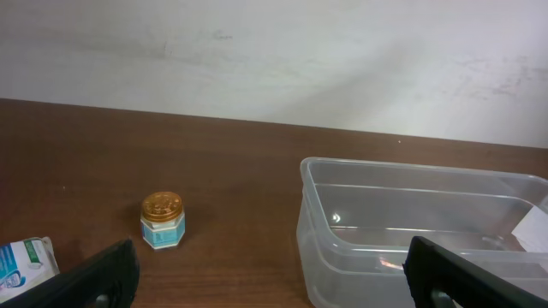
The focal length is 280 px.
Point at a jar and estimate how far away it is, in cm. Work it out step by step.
Pixel: (163, 213)
Edge pixels: (162, 192), (162, 248)
Span in pixels = 248 - 192 = 56 px
Real span: about 5.9 cm
Depth = focal length * real span / span in pixels = 280 * 5.9 / 56 = 29.5 cm
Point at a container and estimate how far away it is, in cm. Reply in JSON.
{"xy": [375, 204], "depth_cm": 35.0}
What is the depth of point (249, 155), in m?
0.497
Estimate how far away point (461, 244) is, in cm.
36.6
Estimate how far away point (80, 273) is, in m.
0.070
